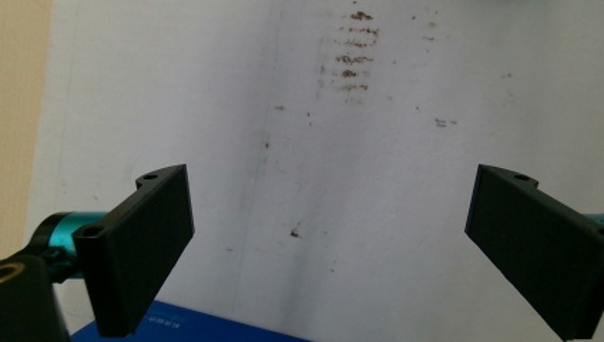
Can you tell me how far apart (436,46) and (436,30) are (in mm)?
12

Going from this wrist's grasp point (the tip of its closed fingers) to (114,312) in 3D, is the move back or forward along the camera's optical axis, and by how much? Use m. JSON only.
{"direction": "back", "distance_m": 0.048}

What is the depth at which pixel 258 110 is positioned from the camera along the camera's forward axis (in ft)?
0.826

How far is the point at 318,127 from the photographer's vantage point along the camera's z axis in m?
0.247

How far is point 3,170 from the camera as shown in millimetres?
285

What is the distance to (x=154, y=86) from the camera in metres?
0.260

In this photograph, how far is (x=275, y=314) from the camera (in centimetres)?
25.9

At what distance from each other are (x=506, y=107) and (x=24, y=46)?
41.1cm

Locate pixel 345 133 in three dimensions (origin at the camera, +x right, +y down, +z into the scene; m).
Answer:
(0.034, -0.030, 0.245)

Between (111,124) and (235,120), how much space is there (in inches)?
4.38

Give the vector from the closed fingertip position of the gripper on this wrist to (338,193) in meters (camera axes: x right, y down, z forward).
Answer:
(0.019, 0.011, 0.135)

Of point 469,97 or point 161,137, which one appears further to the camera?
point 161,137

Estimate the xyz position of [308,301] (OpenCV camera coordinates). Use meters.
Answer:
(0.005, 0.108, 0.255)

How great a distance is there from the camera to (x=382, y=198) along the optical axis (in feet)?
0.803

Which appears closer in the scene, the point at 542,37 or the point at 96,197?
the point at 542,37

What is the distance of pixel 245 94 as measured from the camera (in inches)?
9.93

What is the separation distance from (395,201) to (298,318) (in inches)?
4.95

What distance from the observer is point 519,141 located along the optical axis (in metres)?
0.232

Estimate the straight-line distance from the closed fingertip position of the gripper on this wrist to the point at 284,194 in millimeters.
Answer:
142

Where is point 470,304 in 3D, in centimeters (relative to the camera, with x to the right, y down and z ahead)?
(13.3, 10.5, 24.2)

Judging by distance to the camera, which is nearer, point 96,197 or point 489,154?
point 489,154

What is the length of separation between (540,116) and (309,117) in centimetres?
17.4

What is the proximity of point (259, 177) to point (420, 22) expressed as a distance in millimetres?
174

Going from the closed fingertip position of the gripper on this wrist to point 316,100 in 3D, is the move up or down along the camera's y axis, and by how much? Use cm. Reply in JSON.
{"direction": "up", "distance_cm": 6.3}

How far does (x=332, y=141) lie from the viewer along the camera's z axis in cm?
24.7
